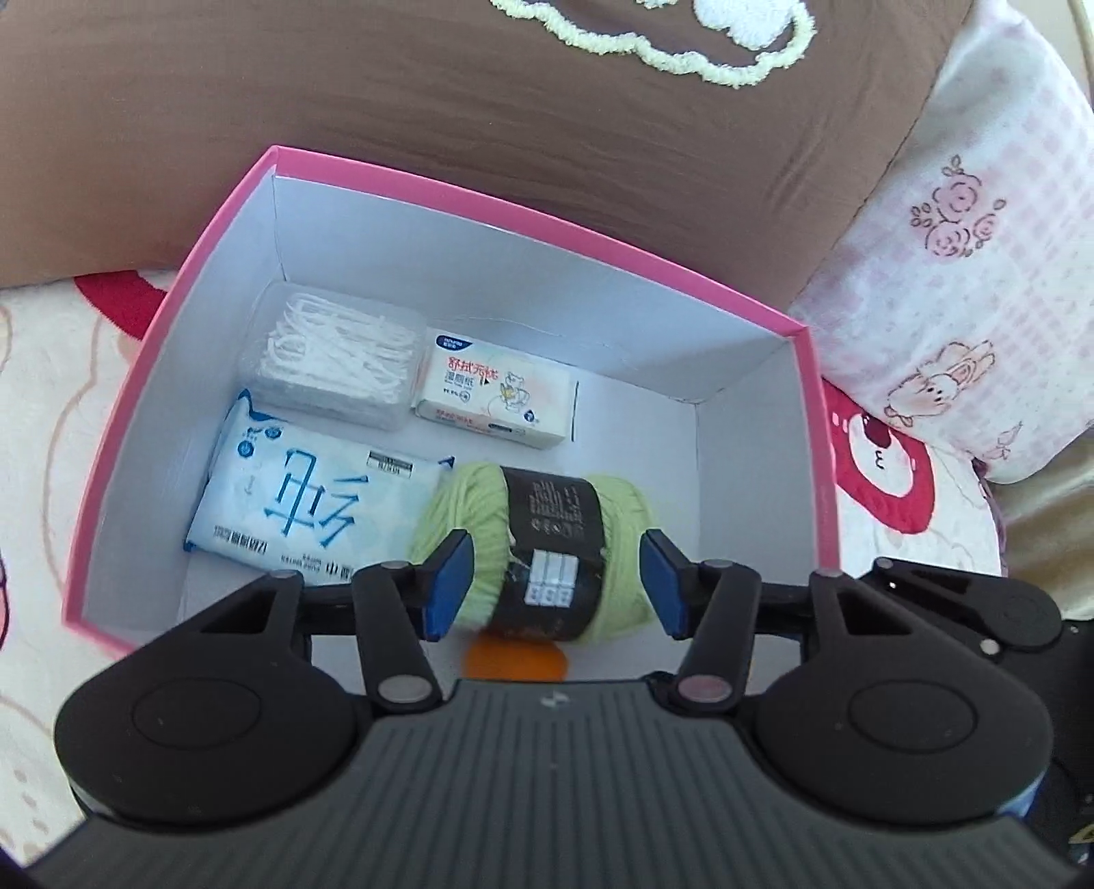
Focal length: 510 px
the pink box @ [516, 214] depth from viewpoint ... 20.8 centimetres
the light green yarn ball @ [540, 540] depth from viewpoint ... 18.8 centimetres
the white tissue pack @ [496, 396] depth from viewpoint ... 26.5 centimetres
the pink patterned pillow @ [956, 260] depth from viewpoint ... 28.2 centimetres
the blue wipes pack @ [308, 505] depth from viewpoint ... 21.0 centimetres
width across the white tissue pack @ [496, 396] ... 4.9 centimetres
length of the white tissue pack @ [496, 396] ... 8.5 centimetres
